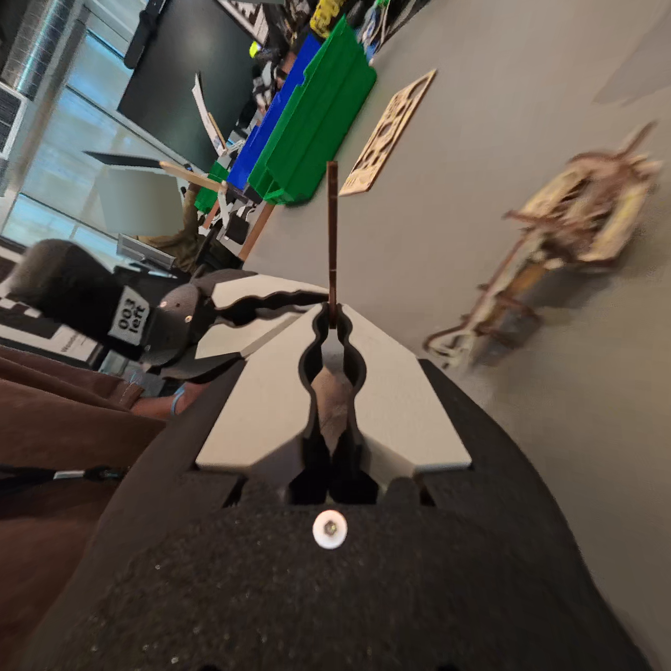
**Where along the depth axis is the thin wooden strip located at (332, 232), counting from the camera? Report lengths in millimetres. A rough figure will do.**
114 millimeters.

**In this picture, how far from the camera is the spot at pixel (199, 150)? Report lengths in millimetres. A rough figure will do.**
3282 millimeters.

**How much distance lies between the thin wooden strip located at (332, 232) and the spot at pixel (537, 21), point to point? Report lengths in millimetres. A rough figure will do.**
317 millimeters.

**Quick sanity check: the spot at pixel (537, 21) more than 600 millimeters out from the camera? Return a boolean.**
False

